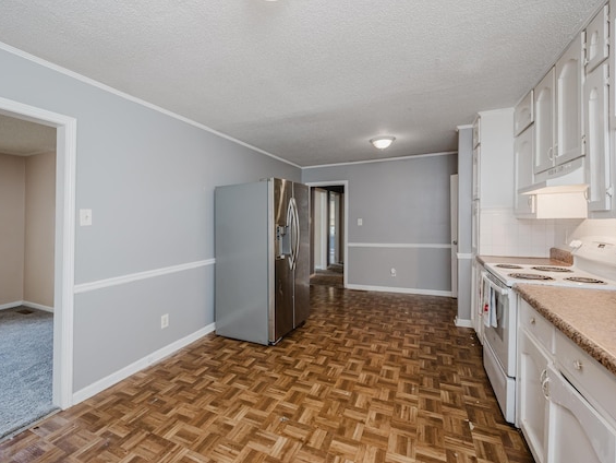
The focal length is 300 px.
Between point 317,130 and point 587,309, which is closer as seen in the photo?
point 587,309

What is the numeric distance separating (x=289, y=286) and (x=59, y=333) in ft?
6.42

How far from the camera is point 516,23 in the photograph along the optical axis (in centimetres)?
163

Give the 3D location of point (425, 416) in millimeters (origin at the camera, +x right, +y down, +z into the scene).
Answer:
(747, 1178, 1909)

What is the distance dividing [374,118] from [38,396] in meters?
3.68

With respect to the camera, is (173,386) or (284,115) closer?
(173,386)

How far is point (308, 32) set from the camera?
165 cm

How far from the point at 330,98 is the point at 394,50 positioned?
2.69 ft

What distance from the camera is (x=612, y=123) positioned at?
4.60ft

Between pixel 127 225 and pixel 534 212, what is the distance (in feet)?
10.9

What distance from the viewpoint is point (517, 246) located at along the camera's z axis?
2930mm

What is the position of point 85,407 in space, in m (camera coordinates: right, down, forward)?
(-1.52, 1.20, 1.99)

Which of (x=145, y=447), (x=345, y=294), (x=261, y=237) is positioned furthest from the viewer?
(x=345, y=294)

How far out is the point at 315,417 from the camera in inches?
74.4

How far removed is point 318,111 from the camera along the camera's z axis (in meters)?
2.93

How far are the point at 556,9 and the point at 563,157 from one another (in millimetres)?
801

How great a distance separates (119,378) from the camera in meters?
2.33

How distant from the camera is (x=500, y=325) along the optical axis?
76.9 inches

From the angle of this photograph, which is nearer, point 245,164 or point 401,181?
point 245,164

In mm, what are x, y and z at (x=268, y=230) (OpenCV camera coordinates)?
(-398, -6, 2958)

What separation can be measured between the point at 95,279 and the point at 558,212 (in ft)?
11.7

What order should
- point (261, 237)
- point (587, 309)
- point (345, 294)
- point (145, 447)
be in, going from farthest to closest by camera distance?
point (345, 294) → point (261, 237) → point (145, 447) → point (587, 309)

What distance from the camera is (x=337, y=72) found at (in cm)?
213
